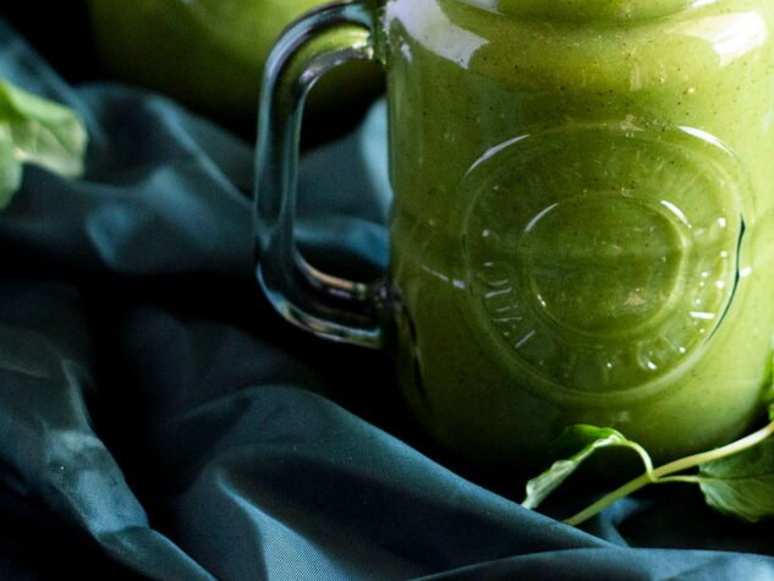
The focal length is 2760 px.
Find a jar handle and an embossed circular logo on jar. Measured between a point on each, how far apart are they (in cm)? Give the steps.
Jar handle: at (281, 166), depth ≈ 56.0 cm
Embossed circular logo on jar: at (602, 251), depth ≈ 52.2 cm
Difference across the image ≈ 6.5 cm
Depth difference = 56.0 − 52.2 = 3.8 cm
Distance = √(difference across the image² + depth difference²) = √(6.5² + 3.8²) = 7.5 cm
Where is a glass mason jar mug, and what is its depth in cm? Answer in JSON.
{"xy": [567, 122], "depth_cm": 51.1}
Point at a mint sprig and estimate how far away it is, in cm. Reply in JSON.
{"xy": [737, 461], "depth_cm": 54.5}
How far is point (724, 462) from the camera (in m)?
0.545
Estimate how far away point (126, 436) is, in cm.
56.8
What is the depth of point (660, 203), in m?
0.521
